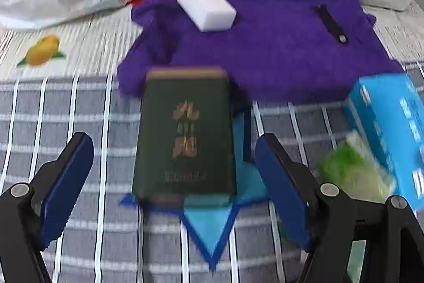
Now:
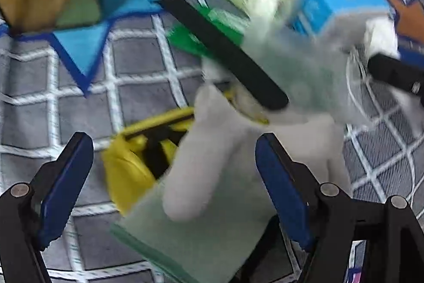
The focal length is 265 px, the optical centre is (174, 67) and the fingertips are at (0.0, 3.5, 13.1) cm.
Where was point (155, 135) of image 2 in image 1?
out of view
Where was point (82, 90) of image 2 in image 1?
[209, 266]
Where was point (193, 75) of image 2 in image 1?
[294, 257]
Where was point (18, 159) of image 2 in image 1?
out of view
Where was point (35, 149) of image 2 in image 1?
out of view
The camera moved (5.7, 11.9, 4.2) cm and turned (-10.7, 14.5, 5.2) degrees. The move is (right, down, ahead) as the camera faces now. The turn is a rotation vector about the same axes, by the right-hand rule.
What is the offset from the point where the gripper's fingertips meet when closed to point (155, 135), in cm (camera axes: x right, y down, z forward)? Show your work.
Match in image 1: out of view, so can't triangulate
Depth: about 13.9 cm
Right of the camera = (x - centre x) * depth / focal length = (155 - 174) * 13.9 / 265 = -1.0 cm
Down from the camera = (y - centre y) * depth / focal length = (135 - 67) * 13.9 / 265 = 3.6 cm
Offset = (right, down, depth) - fingertips = (-1.0, 3.6, 13.9) - (0.0, 3.5, 13.1) = (-1.0, 0.1, 0.8) cm
Between the fingers? maybe
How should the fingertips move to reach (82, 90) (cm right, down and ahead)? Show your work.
Match in image 1: (209, 266)
Lens distortion: too large to triangulate
Depth: about 17.0 cm
Right of the camera: about -6.2 cm
Down from the camera: about 1.5 cm
Offset = (right, down, depth) - fingertips = (-6.2, 1.5, 17.0) - (0.0, 3.5, 13.1) = (-6.2, -2.0, 3.9) cm
Between the fingers? no
